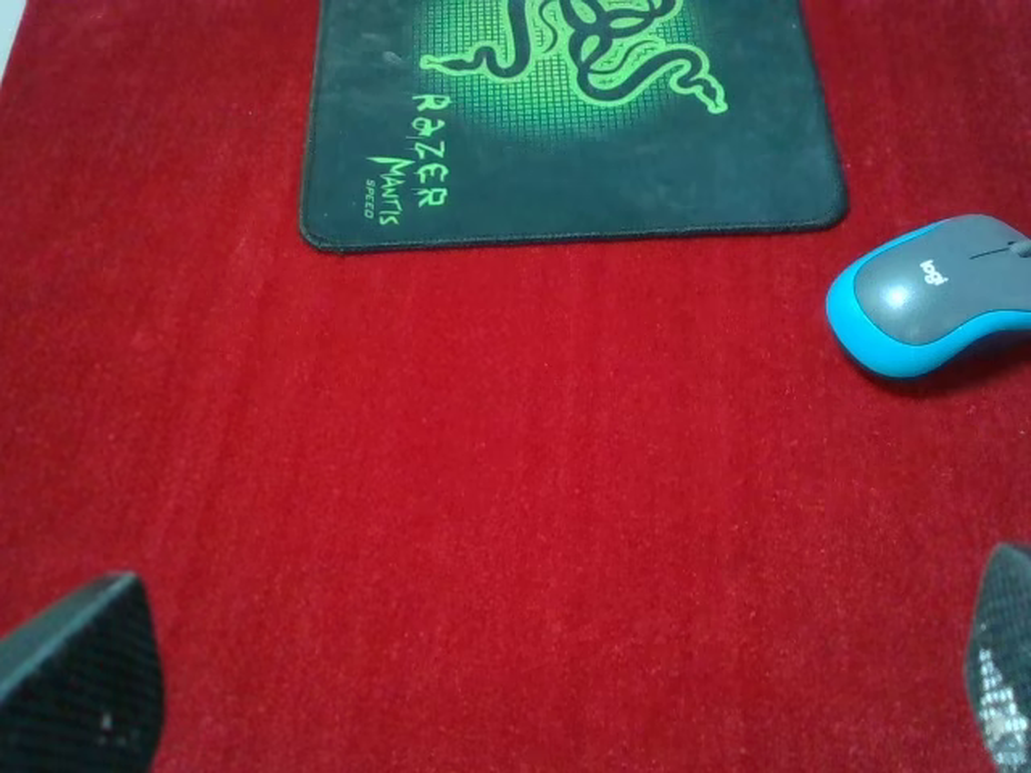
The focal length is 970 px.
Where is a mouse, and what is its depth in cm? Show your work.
Location: (946, 285)
Opposite edges: (909, 234), (959, 353)
Size in the image = √((959 - 909)² + (353 - 234)²) = 129 px
Physical size ≈ 5.3 cm
Distance from the camera = focal length × physical size / size in the image = 970 × 5.3 / 129 = 39.9 cm
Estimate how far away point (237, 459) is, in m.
0.385
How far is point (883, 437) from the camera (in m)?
0.385
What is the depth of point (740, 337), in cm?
40.9
